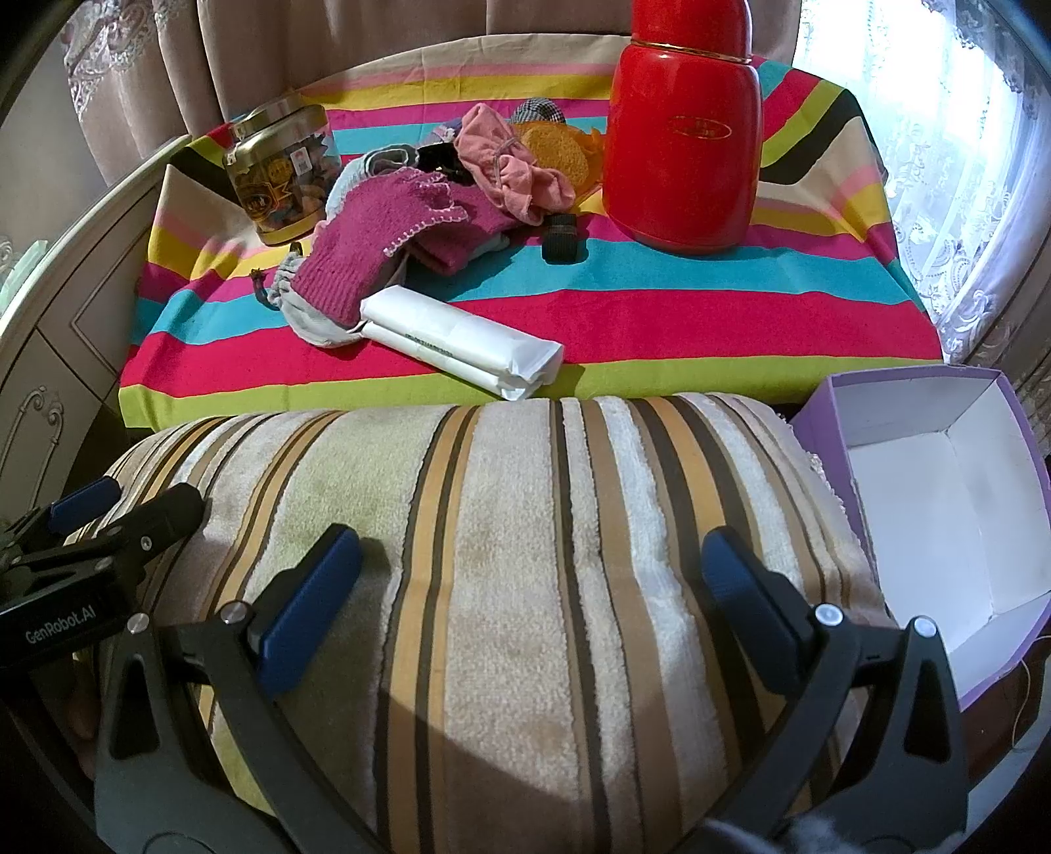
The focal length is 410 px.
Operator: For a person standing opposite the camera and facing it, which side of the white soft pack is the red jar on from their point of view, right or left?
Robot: Left
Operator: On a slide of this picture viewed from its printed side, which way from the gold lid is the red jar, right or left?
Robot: Right
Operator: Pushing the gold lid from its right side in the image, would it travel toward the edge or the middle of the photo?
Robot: The edge
